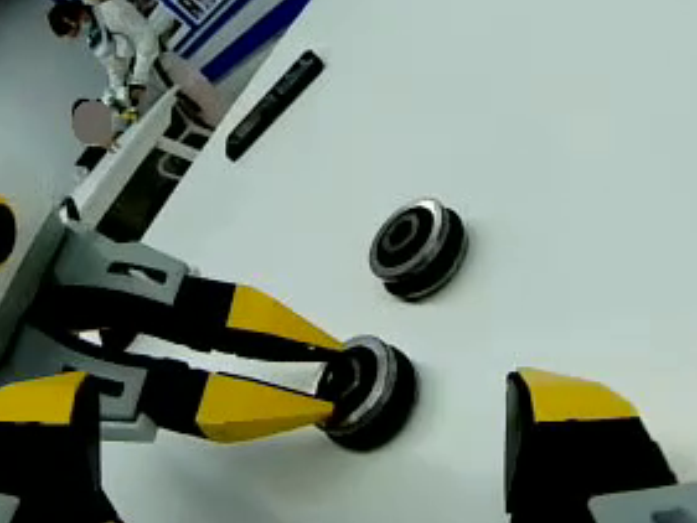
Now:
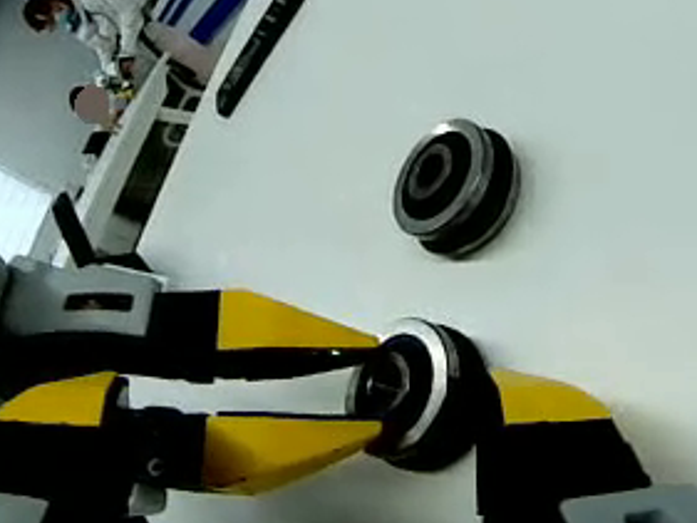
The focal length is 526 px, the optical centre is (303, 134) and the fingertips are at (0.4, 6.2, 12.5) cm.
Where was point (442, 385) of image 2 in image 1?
[381, 386]
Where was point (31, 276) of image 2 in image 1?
[82, 239]
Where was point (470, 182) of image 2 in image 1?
[427, 245]
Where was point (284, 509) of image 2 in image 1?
[238, 466]
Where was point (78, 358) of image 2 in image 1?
[111, 312]
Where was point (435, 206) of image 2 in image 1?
[399, 259]
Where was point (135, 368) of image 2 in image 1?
[152, 330]
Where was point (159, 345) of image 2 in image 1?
[178, 316]
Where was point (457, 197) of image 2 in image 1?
[416, 254]
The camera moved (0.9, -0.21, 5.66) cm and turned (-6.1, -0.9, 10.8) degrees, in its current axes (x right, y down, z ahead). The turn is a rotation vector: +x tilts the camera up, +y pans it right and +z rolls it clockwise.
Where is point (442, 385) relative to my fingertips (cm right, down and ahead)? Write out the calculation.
Same point in image 1: (381, 386)
Lens distortion: large, but it has little effect on this depth
With the camera's turn undone = (381, 386) rotated by (6.1, 0.9, -10.8) degrees = (425, 302)
Disparity in y = 302 - 385 = -83 px
Pixels from centre = 302 - 134 = 168 px
Depth = (focal length · move down - pixels from centre · move ahead) / disparity = (526 · (-0.21) - 168 · 5.66) / (-83) = (-110.46 - 950.88) / (-83) = -1061.34 / (-83) = 12.8 cm
Right of the camera ≈ 3.8 cm
Down from the camera ≈ 6.8 cm
From the fingertips = (right, down, depth) - fingertips = (3.8, 6.8, 12.8) - (0.4, 6.2, 12.5) = (3.4, 0.6, 0.3) cm
Between the fingers? maybe
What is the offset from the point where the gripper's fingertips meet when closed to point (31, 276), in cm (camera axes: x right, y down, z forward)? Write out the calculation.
Same point in image 1: (82, 239)
Lens distortion: too large to triangulate
Estimated depth ≈ 16.4 cm
Right of the camera ≈ -9.7 cm
Down from the camera ≈ 5.1 cm
From the fingertips = (right, down, depth) - fingertips = (-9.7, 5.1, 16.4) - (0.4, 6.2, 12.5) = (-10.1, -1.1, 3.9) cm
Between the fingers? no
